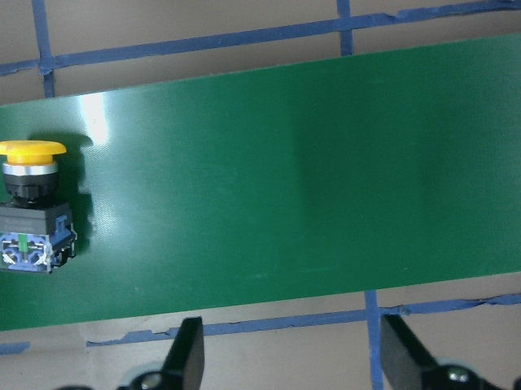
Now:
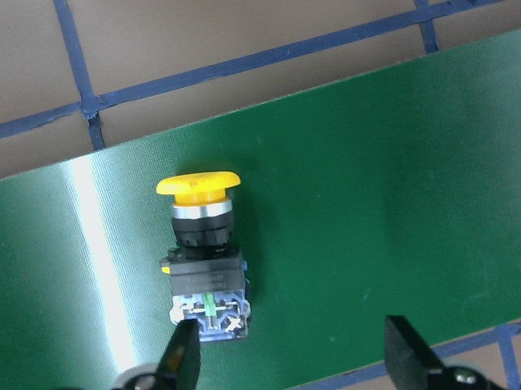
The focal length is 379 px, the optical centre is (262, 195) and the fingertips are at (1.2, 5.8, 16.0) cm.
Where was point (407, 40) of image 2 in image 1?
[326, 45]
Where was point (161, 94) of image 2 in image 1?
[107, 62]
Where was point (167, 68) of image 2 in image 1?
[114, 41]
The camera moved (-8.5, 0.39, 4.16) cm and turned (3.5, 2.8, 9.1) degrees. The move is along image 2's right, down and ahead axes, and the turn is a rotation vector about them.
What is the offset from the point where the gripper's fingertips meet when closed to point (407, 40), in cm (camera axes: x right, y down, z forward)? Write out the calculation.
Match in image 1: (326, 45)
Lens distortion: small
With the camera's turn undone = (326, 45) rotated by (-3.5, -2.8, -9.1) degrees = (284, 65)
Disparity in x = 284 − 407 = -123 px
Pixels from centre = 284 − 262 = 22 px
Depth = (focal length × move right − pixels from centre × move ahead) / disparity = (379 × (-8.5) − 22 × 4.16) / (-123) = (-3221.5 − 91.52) / (-123) = -3313.02 / (-123) = 26.9 cm
Right of the camera = (x − centre x) × depth / focal length = (407 − 262) × 26.9 / 379 = 10.3 cm
Down from the camera = (y − centre y) × depth / focal length = (40 − 195) × 26.9 / 379 = -11.0 cm
From the fingertips = (right, down, depth) − fingertips = (10.3, -11.0, 26.9) − (1.2, 5.8, 16.0) = (9.1, -16.8, 10.9) cm
If I closed now, would that point be between the fingertips? no
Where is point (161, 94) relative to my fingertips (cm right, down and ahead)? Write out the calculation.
Match in image 1: (107, 62)
Lens distortion: small
With the camera's turn undone = (107, 62) rotated by (-3.5, -2.8, -9.1) degrees = (70, 112)
Disparity in x = 70 − 161 = -91 px
Pixels from centre = 70 − 262 = -192 px
Depth = (focal length × move right − pixels from centre × move ahead) / disparity = (379 × (-8.5) − (-192) × 4.16) / (-91) = (-3221.5 − (-798.72)) / (-91) = -2422.78 / (-91) = 26.6 cm
Right of the camera = (x − centre x) × depth / focal length = (161 − 262) × 26.6 / 379 = -7.1 cm
Down from the camera = (y − centre y) × depth / focal length = (94 − 195) × 26.6 / 379 = -7.1 cm
From the fingertips = (right, down, depth) − fingertips = (-7.1, -7.1, 26.6) − (1.2, 5.8, 16.0) = (-8.3, -12.9, 10.6) cm
If I closed now, would that point be between the fingertips? no
